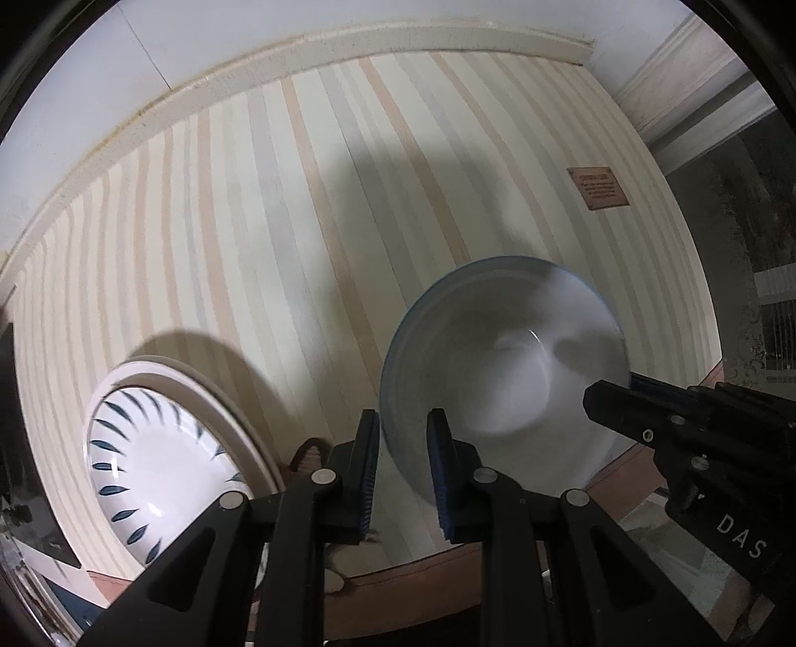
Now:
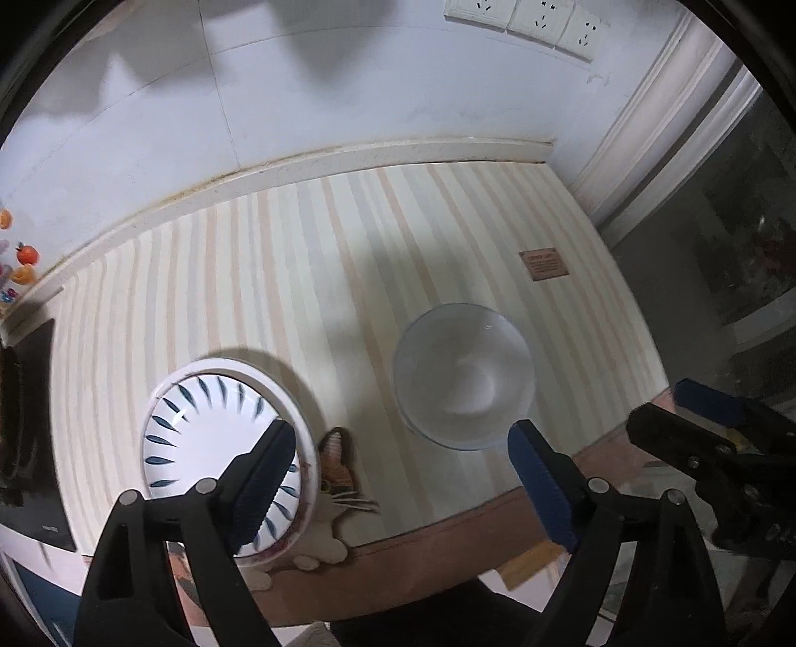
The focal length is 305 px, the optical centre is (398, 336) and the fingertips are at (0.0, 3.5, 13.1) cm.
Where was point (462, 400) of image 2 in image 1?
[504, 403]
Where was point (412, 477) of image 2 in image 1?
[421, 498]
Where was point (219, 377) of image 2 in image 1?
[143, 390]
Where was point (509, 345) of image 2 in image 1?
[574, 312]
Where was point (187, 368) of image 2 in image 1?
[113, 375]
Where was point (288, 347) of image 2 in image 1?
[235, 322]
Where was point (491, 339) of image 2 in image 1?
[546, 304]
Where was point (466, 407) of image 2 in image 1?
[511, 414]
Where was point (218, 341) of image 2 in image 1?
[151, 324]
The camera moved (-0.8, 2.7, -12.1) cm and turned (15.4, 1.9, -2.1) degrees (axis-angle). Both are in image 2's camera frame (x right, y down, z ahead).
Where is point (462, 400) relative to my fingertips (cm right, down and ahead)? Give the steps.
Same point in image 1: (504, 403)
Lens distortion: small
With the camera's turn undone = (504, 403) rotated by (-15.4, -1.9, 2.1) degrees = (499, 500)
Parallax in y = 500 - 400 = 100 px
Pixels from centre = 500 - 336 = 164 px
Depth = (focal length * move down - pixels from centre * move ahead) / parallax = (305 * 2.7 - 164 * (-12.1)) / 100 = (823.5 - (-1984.4)) / 100 = 2807.9 / 100 = 28.1 cm
Right of the camera ≈ 6.0 cm
Down from the camera ≈ 6.1 cm
Offset = (right, down, depth) - fingertips = (6.0, 6.1, 28.1) - (0.0, 3.5, 13.1) = (6.0, 2.6, 15.0) cm
Would closing now pinch that exact spot? no
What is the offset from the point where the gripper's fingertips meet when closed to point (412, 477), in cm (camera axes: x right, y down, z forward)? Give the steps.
Same point in image 1: (421, 498)
Lens distortion: large, but it mostly cancels out here
With the camera's turn undone = (421, 498) rotated by (-15.4, -1.9, 2.1) degrees = (406, 624)
Parallax in y = 624 - 477 = 147 px
Pixels from centre = 624 - 336 = 288 px
Depth = (focal length * move down - pixels from centre * move ahead) / parallax = (305 * 2.7 - 288 * (-12.1)) / 147 = (823.5 - (-3484.8)) / 147 = 4308.3 / 147 = 29.3 cm
Right of the camera ≈ 1.4 cm
Down from the camera ≈ 14.6 cm
Offset = (right, down, depth) - fingertips = (1.4, 14.6, 29.3) - (0.0, 3.5, 13.1) = (1.4, 11.1, 16.2) cm
Would closing now pinch that exact spot? no
